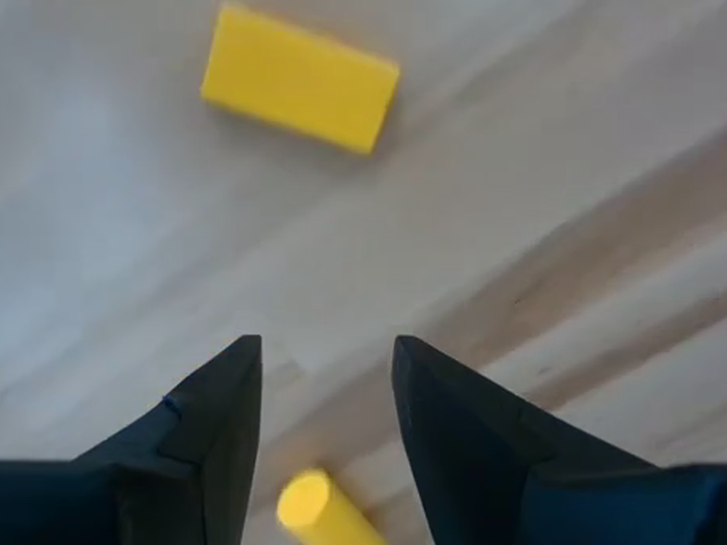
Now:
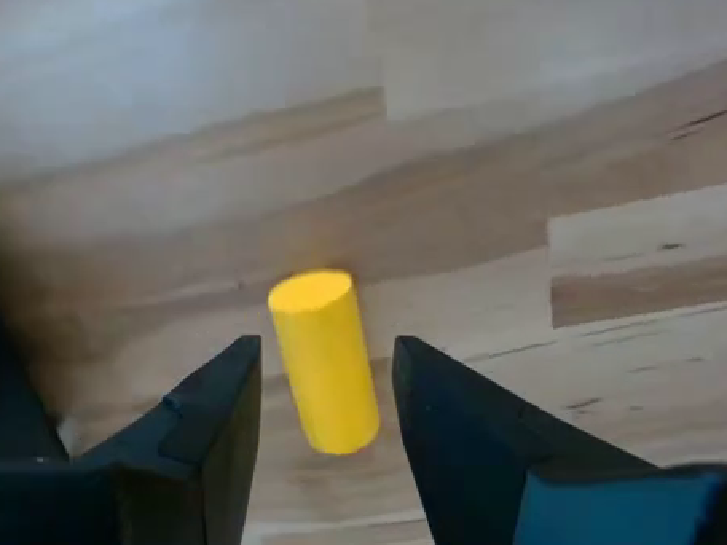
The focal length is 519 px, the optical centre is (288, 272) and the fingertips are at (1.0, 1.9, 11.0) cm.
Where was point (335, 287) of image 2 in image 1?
[318, 497]
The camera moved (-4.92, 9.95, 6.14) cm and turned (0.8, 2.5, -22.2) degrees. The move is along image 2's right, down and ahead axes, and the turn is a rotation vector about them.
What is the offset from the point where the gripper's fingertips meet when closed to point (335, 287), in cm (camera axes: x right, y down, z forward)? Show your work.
Match in image 1: (318, 497)
Lens distortion: small
With the camera's turn undone = (318, 497) rotated by (-0.8, -2.5, 22.2) degrees = (207, 496)
Parallax in y = 496 - 287 = 209 px
Pixels from centre = 496 - 272 = 224 px
Depth = (focal length × move down - pixels from centre × move ahead) / parallax = (519 × 9.95 - 224 × 6.14) / 209 = (5164.05 - 1375.36) / 209 = 3788.69 / 209 = 18.1 cm
Right of the camera = (x - centre x) × depth / focal length = (335 - 288) × 18.1 / 519 = 1.6 cm
Down from the camera = (y - centre y) × depth / focal length = (287 - 272) × 18.1 / 519 = 0.5 cm
From the fingertips = (right, down, depth) - fingertips = (1.6, 0.5, 18.1) - (1.0, 1.9, 11.0) = (0.6, -1.4, 7.1) cm
Is that point where the fingertips would close? no
